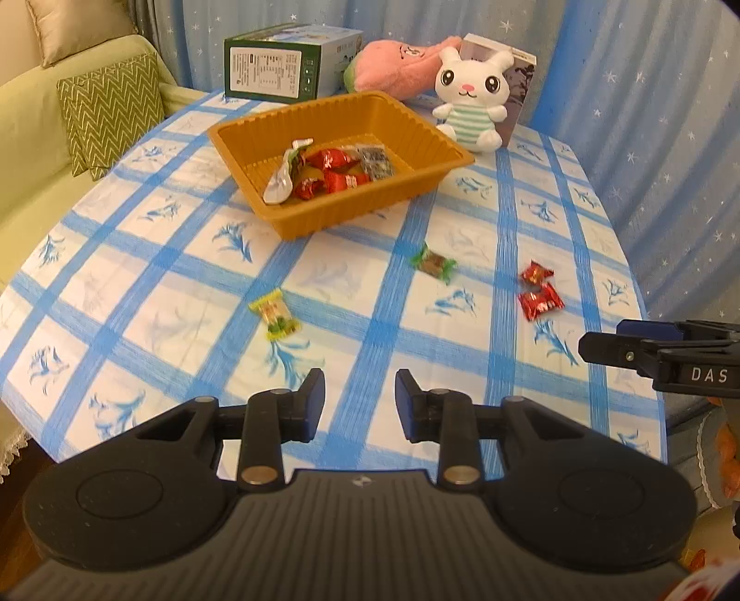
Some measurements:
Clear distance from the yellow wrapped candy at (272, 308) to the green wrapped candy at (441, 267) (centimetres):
13.3 cm
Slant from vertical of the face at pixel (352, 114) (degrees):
14°
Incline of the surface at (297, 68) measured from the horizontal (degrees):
87°
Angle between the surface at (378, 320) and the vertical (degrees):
90°
